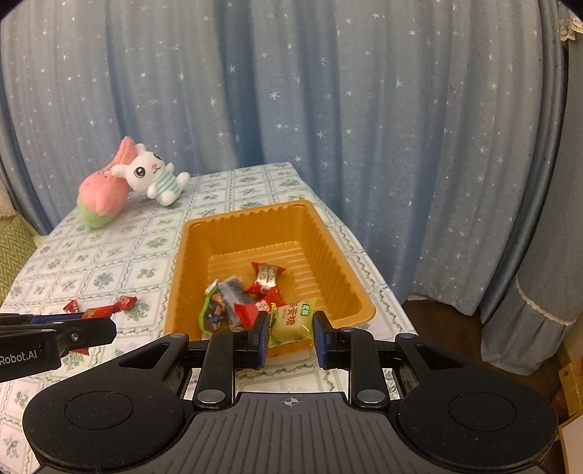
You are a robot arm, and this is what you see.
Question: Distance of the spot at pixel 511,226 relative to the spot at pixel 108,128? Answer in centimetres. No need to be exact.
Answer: 162cm

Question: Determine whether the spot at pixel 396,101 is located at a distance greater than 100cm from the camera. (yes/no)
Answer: no

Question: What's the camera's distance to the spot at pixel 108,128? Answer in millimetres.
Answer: 797mm

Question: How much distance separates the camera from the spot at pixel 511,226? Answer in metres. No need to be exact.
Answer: 0.82m

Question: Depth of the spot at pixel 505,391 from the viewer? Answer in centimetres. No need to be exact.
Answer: 5cm

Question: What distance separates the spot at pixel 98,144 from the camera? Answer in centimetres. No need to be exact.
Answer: 82cm

